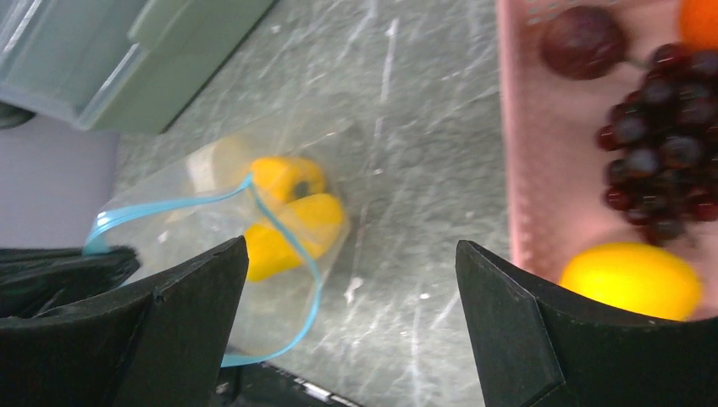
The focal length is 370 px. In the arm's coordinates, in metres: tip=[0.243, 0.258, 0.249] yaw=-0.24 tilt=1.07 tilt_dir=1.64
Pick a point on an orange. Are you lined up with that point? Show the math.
Orange: at (698, 21)
Going straight down, the gripper lands at: (480, 246)
Gap right in the picture ≈ 0.163 m
Gap up in the picture ≈ 0.152 m
Picture right, in the arm's axes = (cos(yaw), sin(yaw)) = (cos(-0.24), sin(-0.24)) = (0.971, -0.238)
Picture up, in the arm's axes = (-sin(yaw), cos(yaw)) = (0.238, 0.971)
Move = gap right × picture right + gap up × picture up = 0.163 × (0.971, -0.238) + 0.152 × (0.238, 0.971) = (0.194, 0.109) m
Goal = tip + move = (0.243, 0.258) + (0.194, 0.109) = (0.437, 0.367) m
Distance to move = √(0.194² + 0.109²) = 0.223 m
Lined up (within 0.02 m)? 0.223 ≥ 0.02, so no
